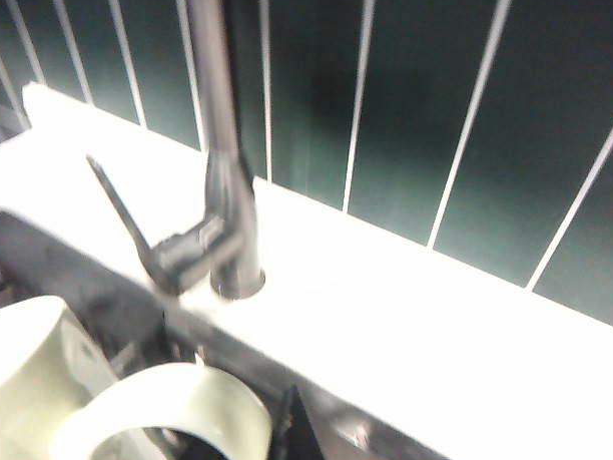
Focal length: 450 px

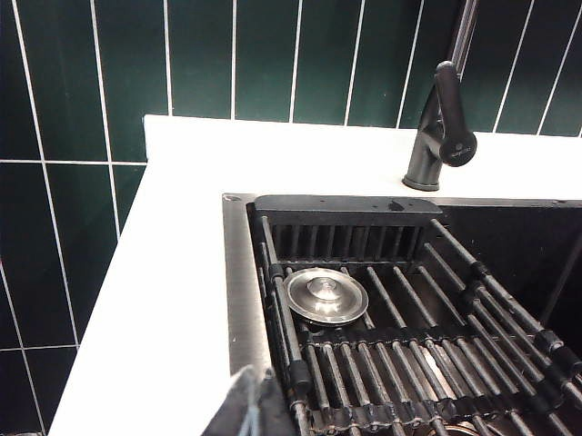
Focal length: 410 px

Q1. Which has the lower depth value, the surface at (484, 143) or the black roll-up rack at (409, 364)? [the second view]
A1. the black roll-up rack at (409, 364)

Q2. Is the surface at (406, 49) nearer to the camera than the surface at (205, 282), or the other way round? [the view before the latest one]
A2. the surface at (406, 49)

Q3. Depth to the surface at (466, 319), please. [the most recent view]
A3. 15.7 inches

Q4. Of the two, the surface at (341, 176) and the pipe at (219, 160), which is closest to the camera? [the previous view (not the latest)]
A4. the pipe at (219, 160)

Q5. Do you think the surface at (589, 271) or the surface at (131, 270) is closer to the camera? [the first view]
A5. the surface at (589, 271)

